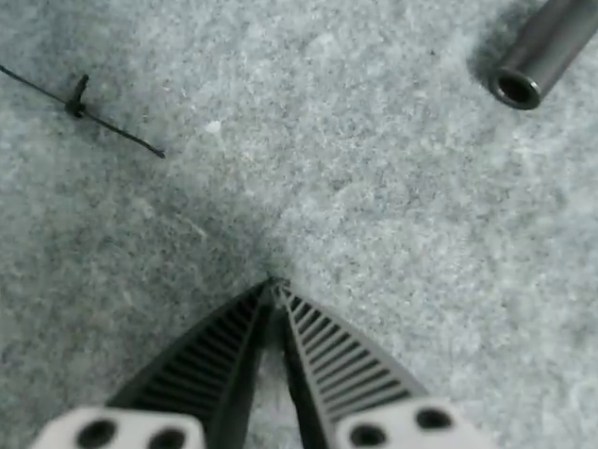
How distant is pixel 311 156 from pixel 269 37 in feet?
0.132

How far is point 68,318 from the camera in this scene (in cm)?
13.2

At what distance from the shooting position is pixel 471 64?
0.431ft

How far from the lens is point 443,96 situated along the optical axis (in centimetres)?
13.1

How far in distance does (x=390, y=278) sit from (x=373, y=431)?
0.062m

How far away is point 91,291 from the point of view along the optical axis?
0.132m

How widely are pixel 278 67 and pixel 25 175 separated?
0.287 feet

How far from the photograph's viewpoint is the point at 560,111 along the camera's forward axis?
0.424 ft

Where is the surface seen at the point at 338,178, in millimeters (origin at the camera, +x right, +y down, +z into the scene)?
(12, -14, 131)

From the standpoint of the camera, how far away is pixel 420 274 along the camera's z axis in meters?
0.128

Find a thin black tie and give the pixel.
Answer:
(77, 106)

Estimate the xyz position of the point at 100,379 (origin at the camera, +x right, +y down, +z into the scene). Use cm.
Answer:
(-6.1, 4.7, 13.0)

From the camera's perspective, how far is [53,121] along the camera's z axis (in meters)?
0.137

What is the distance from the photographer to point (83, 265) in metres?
0.133

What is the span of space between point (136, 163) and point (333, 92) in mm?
66
